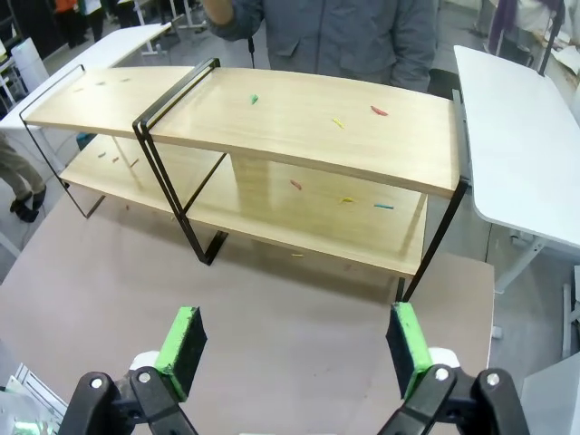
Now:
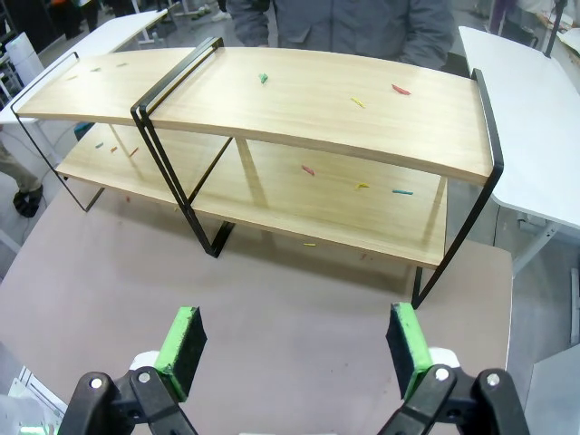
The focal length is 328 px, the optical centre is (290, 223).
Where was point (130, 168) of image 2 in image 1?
[130, 177]
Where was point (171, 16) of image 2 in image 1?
[175, 29]
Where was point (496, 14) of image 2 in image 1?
[494, 33]
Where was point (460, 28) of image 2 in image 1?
[455, 47]
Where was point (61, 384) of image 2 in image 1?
[59, 384]
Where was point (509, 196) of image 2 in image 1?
[493, 211]
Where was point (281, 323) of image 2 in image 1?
[268, 329]
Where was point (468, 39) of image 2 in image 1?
[461, 58]
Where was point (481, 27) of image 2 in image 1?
[479, 46]
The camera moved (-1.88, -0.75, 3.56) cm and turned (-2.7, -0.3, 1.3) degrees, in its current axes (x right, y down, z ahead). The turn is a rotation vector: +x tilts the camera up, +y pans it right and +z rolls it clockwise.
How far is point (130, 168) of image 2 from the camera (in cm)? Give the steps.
In image 1: (130, 177)
Lens distortion: too large to triangulate
Depth ≈ 58.8 cm
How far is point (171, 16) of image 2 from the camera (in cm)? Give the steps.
In image 1: (175, 29)
Lens distortion: too large to triangulate
Depth ≈ 302.1 cm
